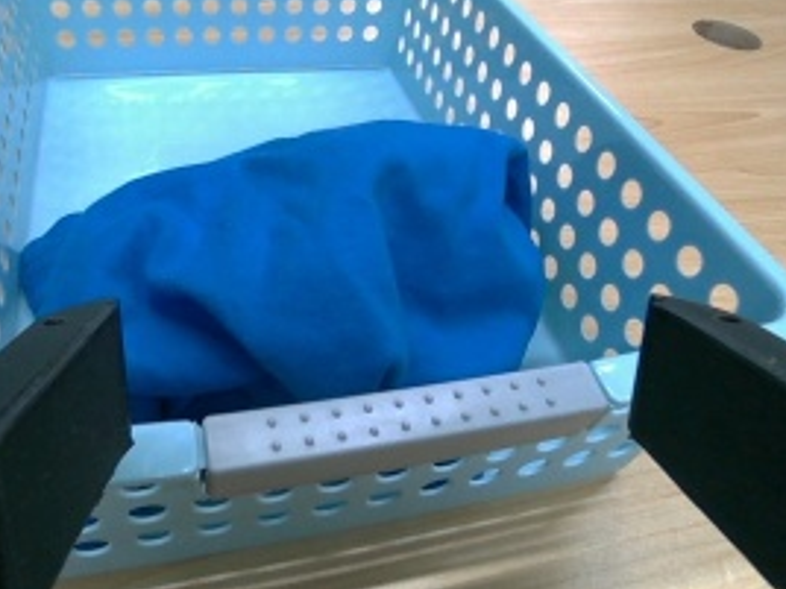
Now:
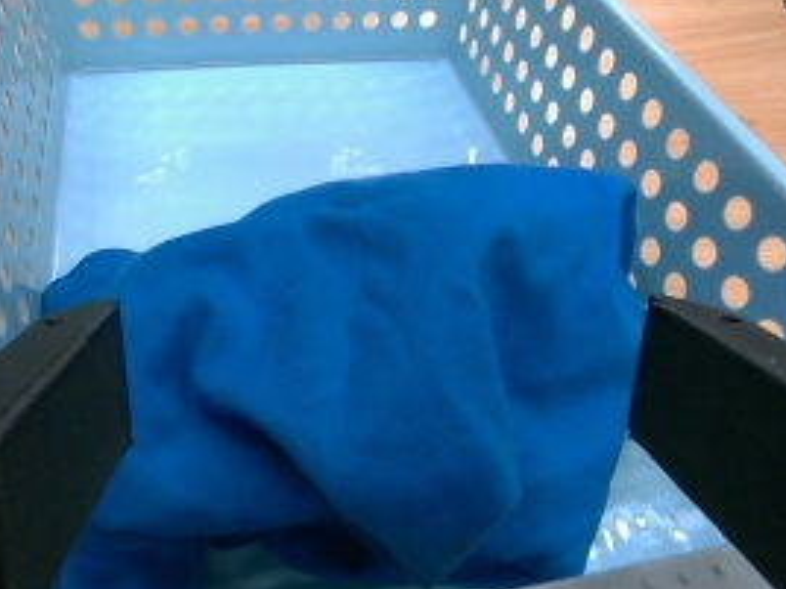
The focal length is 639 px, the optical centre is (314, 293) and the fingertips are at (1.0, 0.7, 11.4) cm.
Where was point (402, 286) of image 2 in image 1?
[314, 200]
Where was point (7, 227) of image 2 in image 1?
out of view
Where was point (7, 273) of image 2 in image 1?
out of view
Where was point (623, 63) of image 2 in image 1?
[521, 54]
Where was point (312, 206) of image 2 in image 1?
[248, 153]
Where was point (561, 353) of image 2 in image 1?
[454, 269]
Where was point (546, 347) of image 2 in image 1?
[441, 263]
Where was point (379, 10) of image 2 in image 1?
[326, 24]
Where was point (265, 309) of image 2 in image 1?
[204, 224]
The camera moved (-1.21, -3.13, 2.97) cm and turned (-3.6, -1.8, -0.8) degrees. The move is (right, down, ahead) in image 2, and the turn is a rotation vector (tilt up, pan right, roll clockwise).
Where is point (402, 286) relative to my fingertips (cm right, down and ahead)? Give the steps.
Same point in image 1: (314, 200)
Lens distortion: small
Corrected for the turn = (314, 200) rotated by (3.6, 1.8, 0.8) degrees = (336, 159)
Disparity in y = 159 - 286 = -127 px
Pixels from centre = 159 - 293 = -134 px
Depth = (focal length × move down - pixels from centre × move ahead) / disparity = (639 × (-3.13) - (-134) × 2.97) / (-127) = (-2000.07 - (-397.98)) / (-127) = -1602.09 / (-127) = 12.6 cm
Right of the camera = (x - centre x) × depth / focal length = (402 - 314) × 12.6 / 639 = 1.7 cm
Down from the camera = (y - centre y) × depth / focal length = (286 - 293) × 12.6 / 639 = -0.1 cm
From the fingertips = (right, down, depth) - fingertips = (1.7, -0.1, 12.6) - (1.0, 0.7, 11.4) = (0.7, -0.8, 1.2) cm
Is that point where the fingertips would close? maybe
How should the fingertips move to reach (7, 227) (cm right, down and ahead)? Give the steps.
Same point in image 1: out of view, so can't triangulate
Depth by eye ≈ 18.4 cm
Right of the camera = (x - centre x) × depth / focal length = (7 - 314) × 18.4 / 639 = -8.8 cm
Down from the camera = (y - centre y) × depth / focal length = (227 - 293) × 18.4 / 639 = -1.9 cm
From the fingertips = (right, down, depth) - fingertips = (-8.8, -1.9, 18.4) - (1.0, 0.7, 11.4) = (-9.8, -2.6, 7.0) cm
Is that point where the fingertips would close? no
